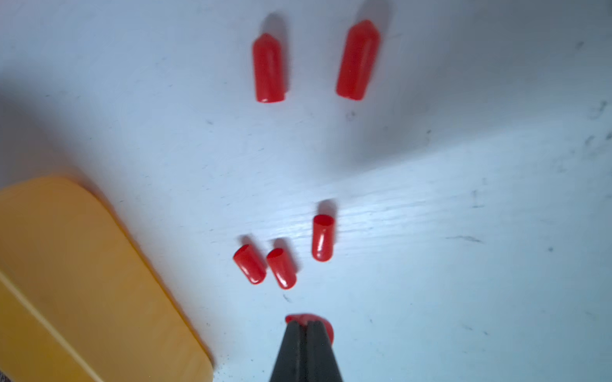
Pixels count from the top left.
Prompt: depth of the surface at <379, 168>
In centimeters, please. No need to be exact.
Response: 12 cm.

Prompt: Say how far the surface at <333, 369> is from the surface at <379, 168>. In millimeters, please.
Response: 76 mm.

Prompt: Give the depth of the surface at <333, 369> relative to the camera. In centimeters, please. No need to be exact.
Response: 7 cm.

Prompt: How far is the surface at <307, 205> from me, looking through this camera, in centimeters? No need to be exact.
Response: 14 cm.

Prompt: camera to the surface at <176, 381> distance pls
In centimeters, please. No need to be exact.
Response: 20 cm.

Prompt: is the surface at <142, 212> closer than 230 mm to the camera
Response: Yes.

